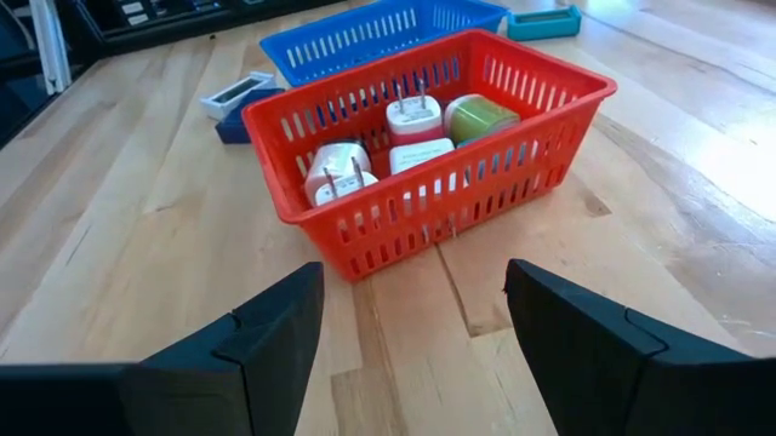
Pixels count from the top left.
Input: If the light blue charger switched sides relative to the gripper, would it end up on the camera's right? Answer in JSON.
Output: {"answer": "no"}
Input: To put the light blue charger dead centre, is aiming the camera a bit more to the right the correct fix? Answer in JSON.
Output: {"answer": "yes"}
